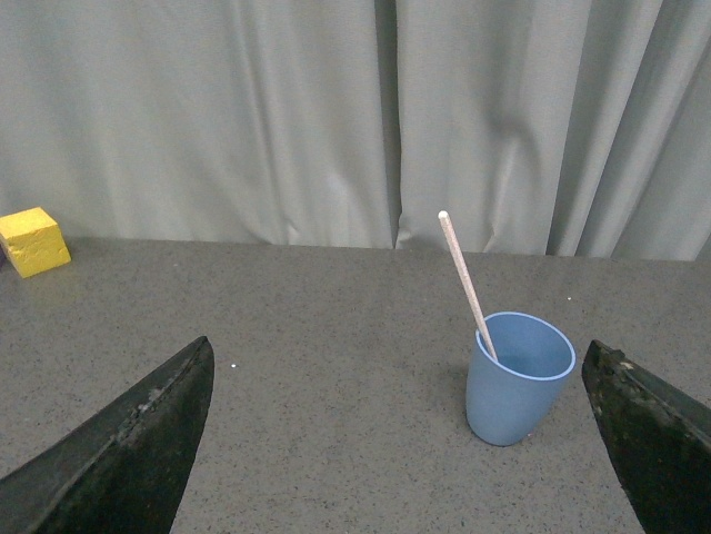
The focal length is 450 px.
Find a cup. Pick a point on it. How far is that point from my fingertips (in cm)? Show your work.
Where the fingertips would meet: pixel (400, 354), depth ≈ 10.2 cm
Cup: pixel (518, 376), depth ≈ 32.4 cm
Ahead = object depth − fingertip depth = 32.4 − 10.2 = 22.2 cm
Right of the fingertips ≈ 10.9 cm
Down from the fingertips ≈ 5.7 cm
Distance = √(ahead² + right² + down²) = √(22.2² + 10.9² + 5.7²) = 25.4 cm
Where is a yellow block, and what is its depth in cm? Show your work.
Pixel: (33, 240)
Edges: (21, 211), (43, 272)
Size in pixels = √((43 − 21)² + (272 − 211)²) = 65 px
Real size ≈ 8.5 cm
Distance from the camera = focal length × real size / size in pixels = 450 × 8.5 / 65 = 58.8 cm
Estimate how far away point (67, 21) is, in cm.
48.8
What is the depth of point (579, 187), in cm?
63.7
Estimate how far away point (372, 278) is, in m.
0.620
